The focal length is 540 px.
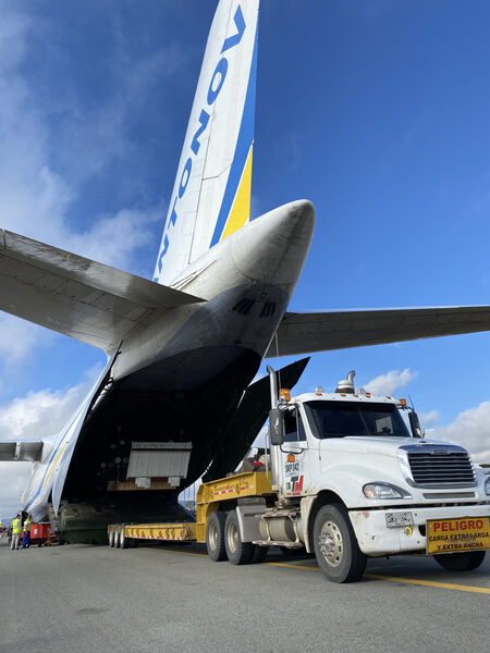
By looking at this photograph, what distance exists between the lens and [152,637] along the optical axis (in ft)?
13.2

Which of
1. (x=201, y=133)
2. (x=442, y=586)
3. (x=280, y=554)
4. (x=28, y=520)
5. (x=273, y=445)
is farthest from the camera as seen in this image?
(x=28, y=520)

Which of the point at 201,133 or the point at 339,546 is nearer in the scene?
the point at 339,546

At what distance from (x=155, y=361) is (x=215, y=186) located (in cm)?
428

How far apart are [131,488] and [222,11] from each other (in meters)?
13.3

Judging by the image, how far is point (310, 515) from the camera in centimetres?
688

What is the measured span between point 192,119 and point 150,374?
6884mm

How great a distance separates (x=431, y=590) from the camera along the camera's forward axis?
18.0ft

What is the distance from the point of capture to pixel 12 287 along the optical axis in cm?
954

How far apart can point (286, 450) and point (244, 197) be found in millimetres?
5940

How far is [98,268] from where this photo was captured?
8.66 meters

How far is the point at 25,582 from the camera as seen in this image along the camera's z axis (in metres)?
8.33

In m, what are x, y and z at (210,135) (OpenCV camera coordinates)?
(-0.82, -4.58, 12.94)

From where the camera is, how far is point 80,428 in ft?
46.5

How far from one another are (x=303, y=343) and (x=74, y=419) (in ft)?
31.6

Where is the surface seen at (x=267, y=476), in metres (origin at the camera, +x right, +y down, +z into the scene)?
(0.34, 2.30, 8.30)

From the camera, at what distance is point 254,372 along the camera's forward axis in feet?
45.3

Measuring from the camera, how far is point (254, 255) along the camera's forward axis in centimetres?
962

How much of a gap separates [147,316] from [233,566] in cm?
540

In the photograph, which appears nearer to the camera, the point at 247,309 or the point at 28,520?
the point at 247,309

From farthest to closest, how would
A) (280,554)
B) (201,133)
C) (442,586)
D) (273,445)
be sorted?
(201,133) → (280,554) → (273,445) → (442,586)

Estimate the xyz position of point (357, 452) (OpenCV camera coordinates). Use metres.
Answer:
(1.39, 1.55, 6.64)
